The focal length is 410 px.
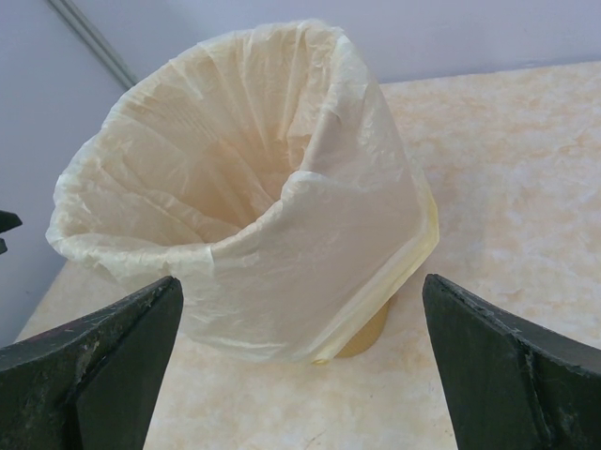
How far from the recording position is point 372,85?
11.91 inches

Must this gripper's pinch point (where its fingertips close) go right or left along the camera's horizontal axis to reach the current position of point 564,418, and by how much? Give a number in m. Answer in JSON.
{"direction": "right", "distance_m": 0.044}

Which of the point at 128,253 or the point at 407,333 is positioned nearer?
the point at 128,253

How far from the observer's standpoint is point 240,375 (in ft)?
1.760

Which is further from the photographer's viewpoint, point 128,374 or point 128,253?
point 128,253

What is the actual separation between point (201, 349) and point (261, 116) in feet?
1.113

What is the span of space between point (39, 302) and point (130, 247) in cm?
64.7

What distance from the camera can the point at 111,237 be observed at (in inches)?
12.94

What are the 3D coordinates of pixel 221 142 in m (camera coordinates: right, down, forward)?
(-0.093, -0.097, 0.480)

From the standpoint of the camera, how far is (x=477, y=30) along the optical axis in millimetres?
630

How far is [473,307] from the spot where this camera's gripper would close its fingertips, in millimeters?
62

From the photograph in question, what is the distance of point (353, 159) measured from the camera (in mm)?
295

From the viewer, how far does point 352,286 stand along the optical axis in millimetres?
343

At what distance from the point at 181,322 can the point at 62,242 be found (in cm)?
11.1

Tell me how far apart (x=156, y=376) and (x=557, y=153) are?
23.10 inches

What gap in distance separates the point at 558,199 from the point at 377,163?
1.080 feet

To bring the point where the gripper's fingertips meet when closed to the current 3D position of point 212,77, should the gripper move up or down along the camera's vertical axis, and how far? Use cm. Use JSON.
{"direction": "up", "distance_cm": 17.8}

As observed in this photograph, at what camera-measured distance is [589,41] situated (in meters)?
0.586

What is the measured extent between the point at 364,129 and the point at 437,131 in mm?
387

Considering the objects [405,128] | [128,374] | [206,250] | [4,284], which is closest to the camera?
[128,374]

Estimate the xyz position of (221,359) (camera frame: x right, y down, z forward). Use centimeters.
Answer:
(-11.0, 18.7, 56.3)

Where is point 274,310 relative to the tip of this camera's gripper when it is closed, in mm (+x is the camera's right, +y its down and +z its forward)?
(-20, 43, 157)

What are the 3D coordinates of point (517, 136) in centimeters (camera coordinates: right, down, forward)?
(31.6, -12.9, 57.7)

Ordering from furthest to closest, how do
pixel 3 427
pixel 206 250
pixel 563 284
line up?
pixel 563 284 > pixel 206 250 > pixel 3 427

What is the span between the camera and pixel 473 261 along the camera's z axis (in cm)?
49.8

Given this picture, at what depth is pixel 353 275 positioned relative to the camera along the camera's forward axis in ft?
1.098

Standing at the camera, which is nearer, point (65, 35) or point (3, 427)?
point (3, 427)
